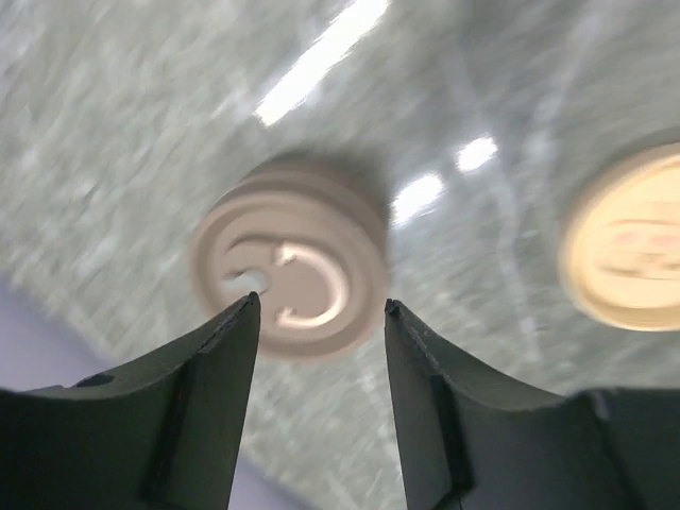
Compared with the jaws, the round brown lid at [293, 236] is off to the left.
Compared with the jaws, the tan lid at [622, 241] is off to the right.
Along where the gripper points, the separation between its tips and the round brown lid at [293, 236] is 6.6 cm.
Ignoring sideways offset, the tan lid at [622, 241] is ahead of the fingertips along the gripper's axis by 8.7 cm.
